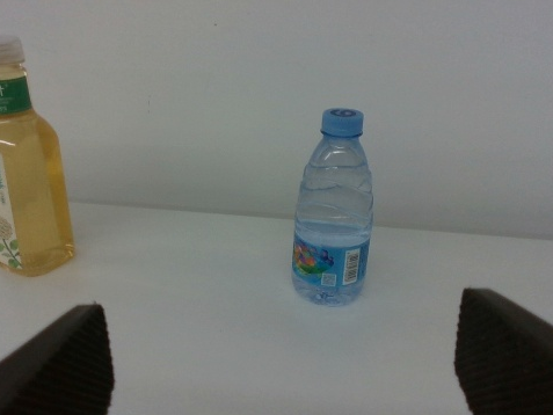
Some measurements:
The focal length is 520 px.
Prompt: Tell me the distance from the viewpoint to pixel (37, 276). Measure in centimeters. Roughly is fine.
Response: 48 cm.

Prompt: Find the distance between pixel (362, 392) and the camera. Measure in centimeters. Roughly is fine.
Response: 38 cm.

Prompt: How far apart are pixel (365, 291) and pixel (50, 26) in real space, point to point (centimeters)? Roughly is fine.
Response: 46 cm.

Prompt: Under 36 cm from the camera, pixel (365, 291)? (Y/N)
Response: N.

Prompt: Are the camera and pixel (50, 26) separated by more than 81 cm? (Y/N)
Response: N.

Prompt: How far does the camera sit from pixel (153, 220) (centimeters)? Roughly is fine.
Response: 60 cm.

